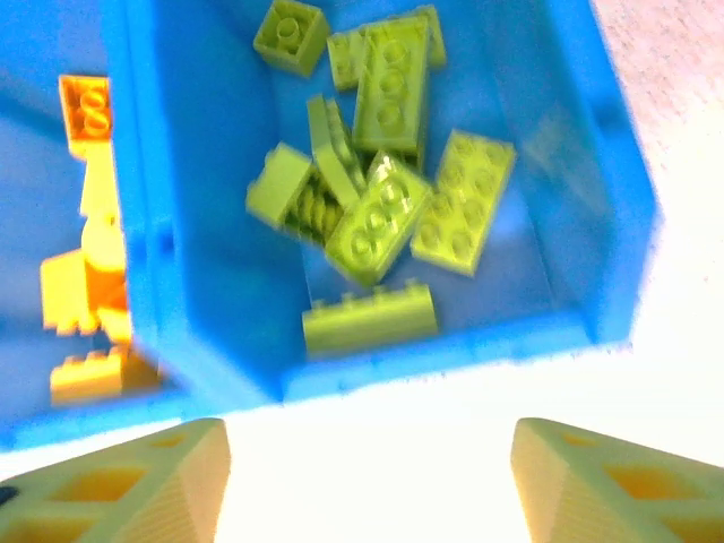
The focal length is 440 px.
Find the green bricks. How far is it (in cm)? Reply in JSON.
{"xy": [373, 204], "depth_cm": 21.8}
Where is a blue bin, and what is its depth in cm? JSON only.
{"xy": [373, 362], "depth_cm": 18.4}
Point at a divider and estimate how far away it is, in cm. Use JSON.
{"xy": [136, 170], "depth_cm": 15.6}
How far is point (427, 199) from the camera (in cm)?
21.5
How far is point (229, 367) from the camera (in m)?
0.163
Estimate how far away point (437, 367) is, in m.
0.178
